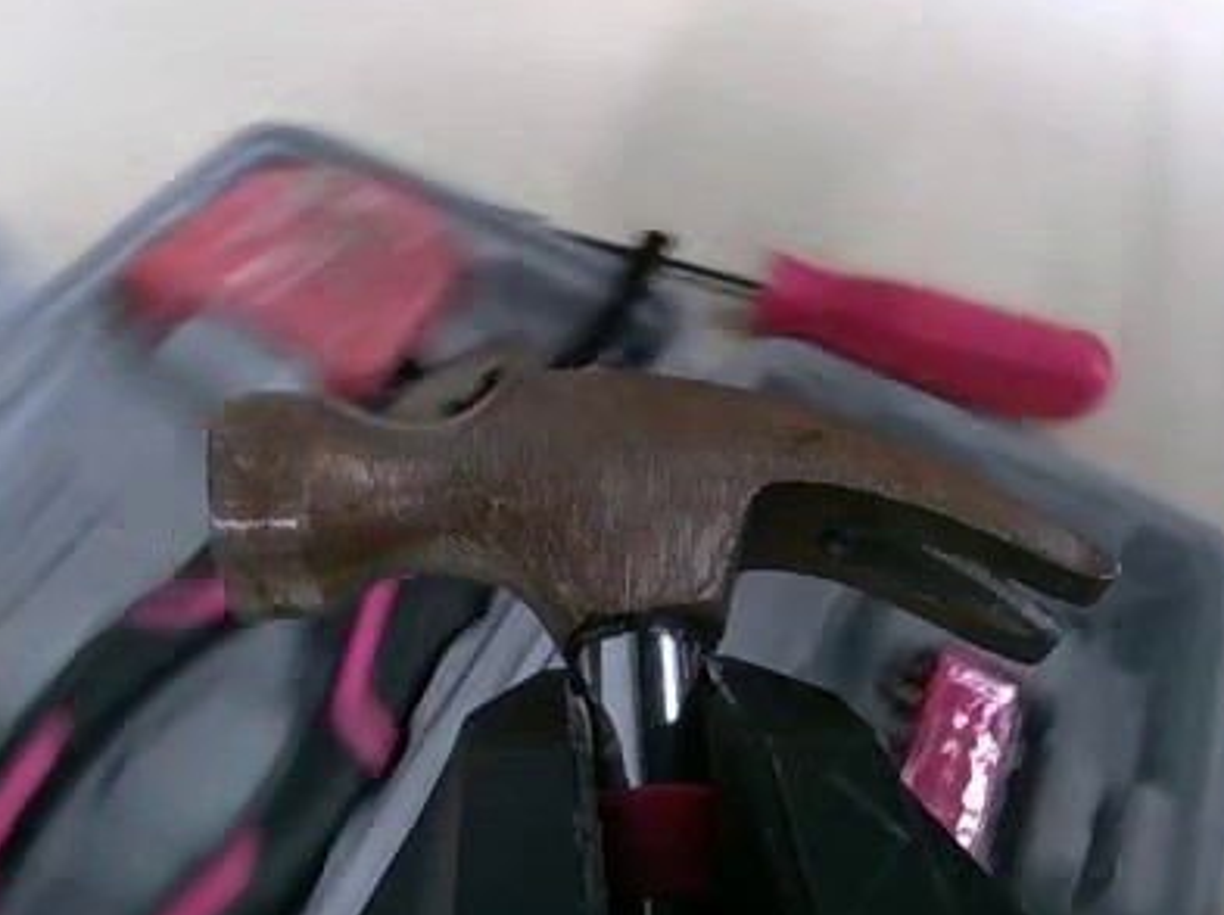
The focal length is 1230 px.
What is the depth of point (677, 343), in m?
0.272
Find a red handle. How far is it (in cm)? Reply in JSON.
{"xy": [954, 347], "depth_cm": 29.2}
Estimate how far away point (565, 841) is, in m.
0.072
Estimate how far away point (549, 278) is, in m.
0.276
